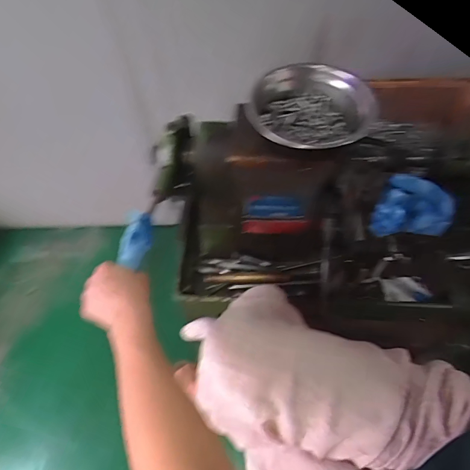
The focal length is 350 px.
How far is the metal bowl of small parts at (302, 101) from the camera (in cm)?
49.2
